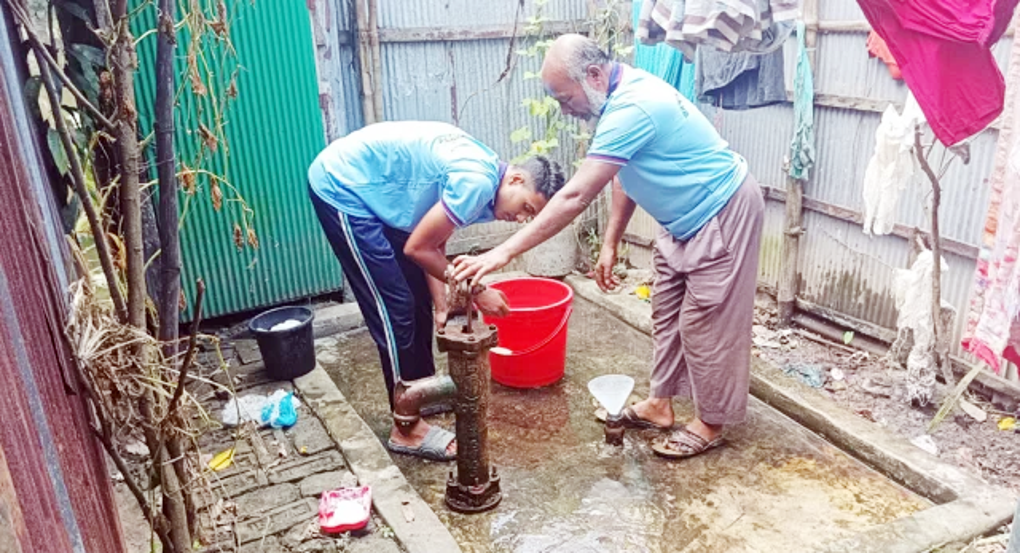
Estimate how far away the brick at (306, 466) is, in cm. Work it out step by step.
Edge pixels: (267, 478), (341, 456)
Real span ≈ 38.3 cm
Apparent span = √((341 − 267)² + (478 − 456)²) = 77 px
Focal length ≈ 740 px
Depth = focal length × real span ÷ apparent span = 740 × 38.3 ÷ 77 = 368.1 cm
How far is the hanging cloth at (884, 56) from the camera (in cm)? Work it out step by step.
Edge pixels: (869, 30), (899, 80)
Real span ≈ 36.1 cm
Apparent span = √((899 − 869)² + (80 − 30)²) = 58 px
Depth = focal length × real span ÷ apparent span = 740 × 36.1 ÷ 58 = 460.6 cm
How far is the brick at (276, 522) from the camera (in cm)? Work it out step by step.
Edge pixels: (236, 534), (317, 506)
Real span ≈ 37.3 cm
Apparent span = √((317 − 236)² + (534 − 506)²) = 86 px
Depth = focal length × real span ÷ apparent span = 740 × 37.3 ÷ 86 = 321.0 cm
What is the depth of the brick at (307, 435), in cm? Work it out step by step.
Edge pixels: (300, 411), (325, 450)
Real span ≈ 24.7 cm
Apparent span = √((325 − 300)² + (450 − 411)²) = 46 px
Depth = focal length × real span ÷ apparent span = 740 × 24.7 ÷ 46 = 397.3 cm
